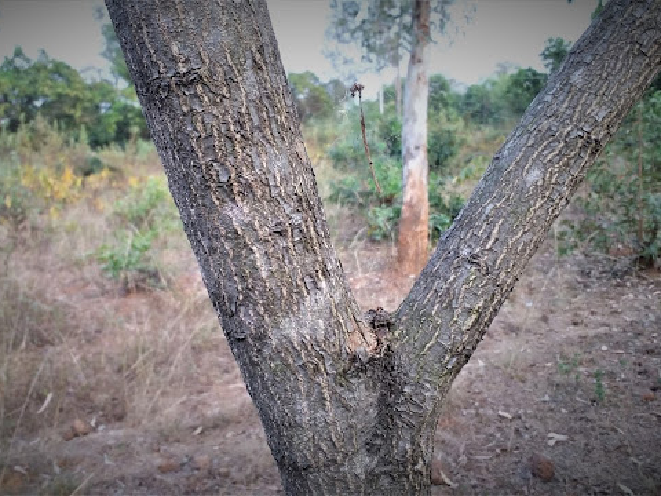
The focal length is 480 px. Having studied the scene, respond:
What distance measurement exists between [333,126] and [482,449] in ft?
5.91

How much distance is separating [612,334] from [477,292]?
227 centimetres

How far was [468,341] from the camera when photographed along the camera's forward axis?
3.47 feet

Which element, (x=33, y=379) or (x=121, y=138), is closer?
(x=33, y=379)

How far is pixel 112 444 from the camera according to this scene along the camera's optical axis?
2.24m

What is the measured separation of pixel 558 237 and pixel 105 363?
11.9 ft

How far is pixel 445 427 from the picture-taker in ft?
7.44

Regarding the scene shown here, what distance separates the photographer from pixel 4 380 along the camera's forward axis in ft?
8.02

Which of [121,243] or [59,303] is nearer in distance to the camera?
[59,303]

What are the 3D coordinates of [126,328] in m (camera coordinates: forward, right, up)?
(3.27, -1.44, -0.57)

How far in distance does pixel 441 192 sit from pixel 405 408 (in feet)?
13.2

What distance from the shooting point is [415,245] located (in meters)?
4.03

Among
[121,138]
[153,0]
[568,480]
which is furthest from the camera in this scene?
[121,138]

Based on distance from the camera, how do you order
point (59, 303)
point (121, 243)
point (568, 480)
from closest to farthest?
point (568, 480) < point (59, 303) < point (121, 243)

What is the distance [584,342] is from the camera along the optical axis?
9.20 feet

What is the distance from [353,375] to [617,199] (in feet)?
12.8

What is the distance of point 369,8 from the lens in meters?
3.87

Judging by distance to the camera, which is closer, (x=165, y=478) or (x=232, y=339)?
(x=232, y=339)

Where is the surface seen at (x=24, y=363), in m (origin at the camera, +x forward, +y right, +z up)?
(2.70, -1.81, -0.68)

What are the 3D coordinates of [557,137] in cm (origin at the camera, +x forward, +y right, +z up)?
(104, 48, 24)

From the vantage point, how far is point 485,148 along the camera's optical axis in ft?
15.0

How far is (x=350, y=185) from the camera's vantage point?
4.84 m

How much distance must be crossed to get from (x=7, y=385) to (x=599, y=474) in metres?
2.80
